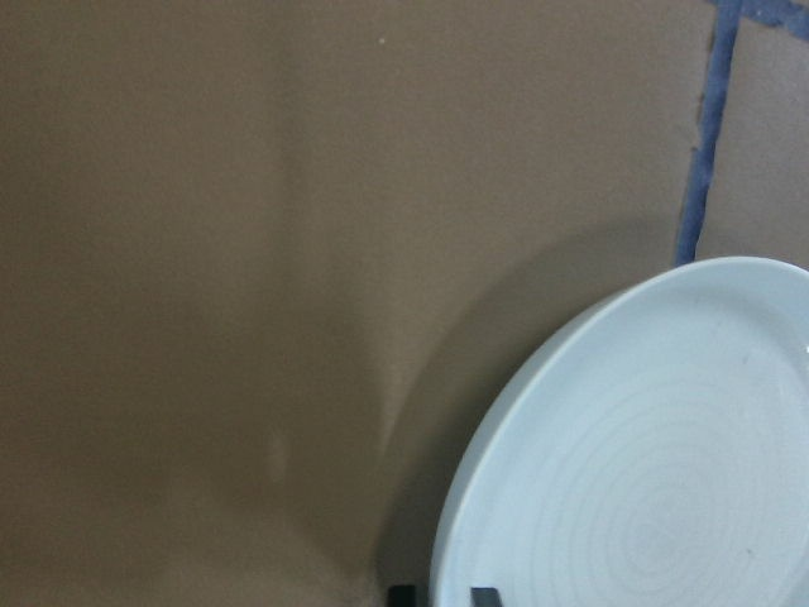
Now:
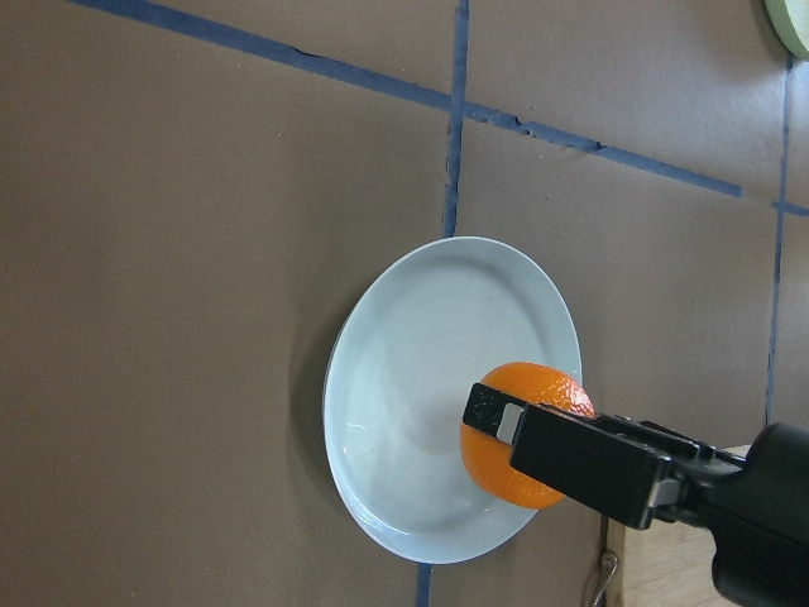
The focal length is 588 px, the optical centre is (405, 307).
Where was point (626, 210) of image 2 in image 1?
out of view
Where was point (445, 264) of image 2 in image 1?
[681, 305]
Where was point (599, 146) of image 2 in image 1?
out of view
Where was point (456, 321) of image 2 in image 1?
[684, 403]
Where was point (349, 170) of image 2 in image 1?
[517, 119]
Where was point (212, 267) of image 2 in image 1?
[237, 316]
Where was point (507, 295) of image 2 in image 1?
[776, 354]
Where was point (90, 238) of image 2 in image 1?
out of view
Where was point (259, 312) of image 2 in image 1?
[327, 400]
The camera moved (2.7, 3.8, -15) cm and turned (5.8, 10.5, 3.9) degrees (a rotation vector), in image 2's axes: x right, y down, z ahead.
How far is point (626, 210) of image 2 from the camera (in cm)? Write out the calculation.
In image 1: out of view, so can't triangulate
Depth by eye: about 44.0 cm
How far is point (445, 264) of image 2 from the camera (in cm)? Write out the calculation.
In image 1: (681, 305)
Lens distortion: small
With the camera's turn undone = (681, 305) rotated by (-5.8, -10.5, -3.9) degrees = (561, 349)
Parallax in x = 561 - 445 = 116 px
Pixels from centre = 561 - 405 = 156 px
Depth = (focal length * move right - pixels from centre * move ahead) / parallax = (588 * 2.7 - 156 * (-15)) / 116 = (1587.6 - (-2340)) / 116 = 3927.6 / 116 = 33.9 cm
